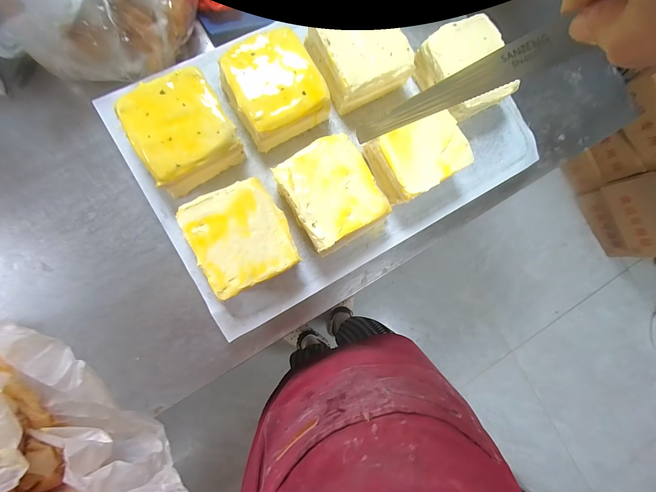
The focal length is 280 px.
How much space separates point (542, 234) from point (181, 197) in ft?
4.905

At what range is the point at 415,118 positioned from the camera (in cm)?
28.7

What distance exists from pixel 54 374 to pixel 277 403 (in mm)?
378

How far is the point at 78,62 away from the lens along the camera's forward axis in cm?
36.8

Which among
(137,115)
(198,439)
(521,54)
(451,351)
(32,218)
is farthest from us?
(451,351)

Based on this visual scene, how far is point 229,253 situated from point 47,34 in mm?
334

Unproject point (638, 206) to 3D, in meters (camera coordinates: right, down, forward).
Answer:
(1.174, -0.151, 1.061)

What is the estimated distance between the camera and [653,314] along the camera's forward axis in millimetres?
1320

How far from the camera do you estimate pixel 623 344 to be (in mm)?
1301

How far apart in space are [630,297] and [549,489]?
93.8cm

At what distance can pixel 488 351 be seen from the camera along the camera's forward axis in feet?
4.091

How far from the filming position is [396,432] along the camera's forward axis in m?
0.307

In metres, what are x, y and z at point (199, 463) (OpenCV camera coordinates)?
(-0.496, 0.837, 1.080)

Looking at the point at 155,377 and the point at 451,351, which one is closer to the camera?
the point at 155,377

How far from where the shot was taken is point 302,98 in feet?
1.222

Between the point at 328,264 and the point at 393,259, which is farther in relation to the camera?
the point at 393,259

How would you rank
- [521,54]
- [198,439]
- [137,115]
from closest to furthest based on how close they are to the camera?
1. [521,54]
2. [137,115]
3. [198,439]

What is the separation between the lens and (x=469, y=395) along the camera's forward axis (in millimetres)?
1181

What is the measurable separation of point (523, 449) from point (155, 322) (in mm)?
1536

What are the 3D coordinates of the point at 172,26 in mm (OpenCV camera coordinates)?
(-217, -305, 391)

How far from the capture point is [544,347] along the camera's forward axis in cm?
127.4

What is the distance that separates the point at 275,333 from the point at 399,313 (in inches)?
34.11

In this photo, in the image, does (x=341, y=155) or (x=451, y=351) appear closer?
(x=341, y=155)
